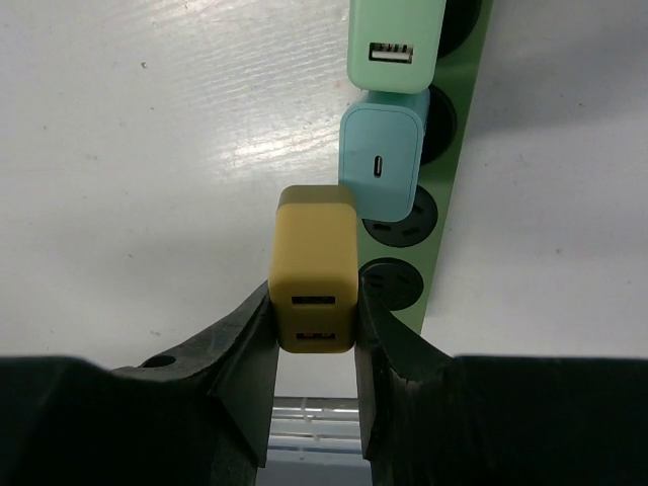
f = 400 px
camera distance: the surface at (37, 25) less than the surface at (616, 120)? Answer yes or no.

No.

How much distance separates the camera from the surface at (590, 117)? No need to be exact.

Around 18 centimetres.

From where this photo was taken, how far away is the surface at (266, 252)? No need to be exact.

Around 26 centimetres.

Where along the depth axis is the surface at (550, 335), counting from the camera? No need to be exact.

Around 25 centimetres.

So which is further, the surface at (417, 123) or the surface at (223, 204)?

The surface at (223, 204).

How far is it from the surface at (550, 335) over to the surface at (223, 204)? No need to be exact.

Around 22 centimetres.

